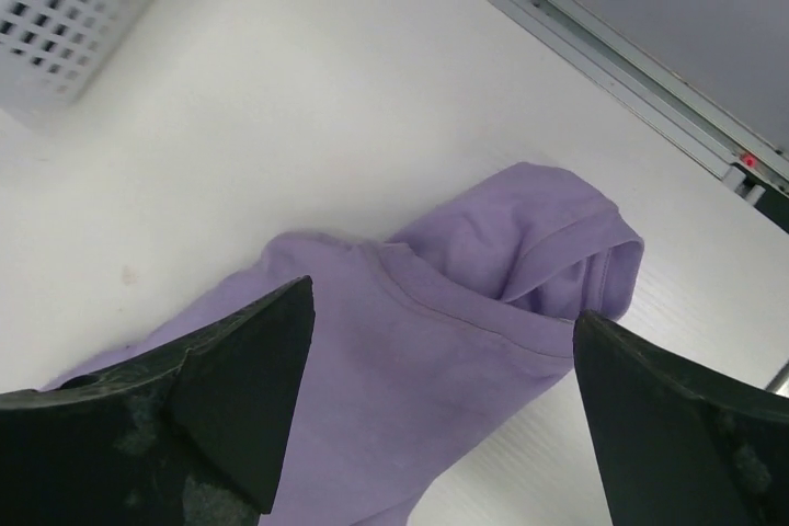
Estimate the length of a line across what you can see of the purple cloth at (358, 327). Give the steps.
Real size: about 15.4 cm
Edge pixels: (297, 233), (448, 466)
Size in pixels = sqrt((448 - 297)^2 + (466 - 233)^2) = 278 px
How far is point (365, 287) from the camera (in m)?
0.250
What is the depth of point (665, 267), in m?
0.273
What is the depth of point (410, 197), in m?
0.278
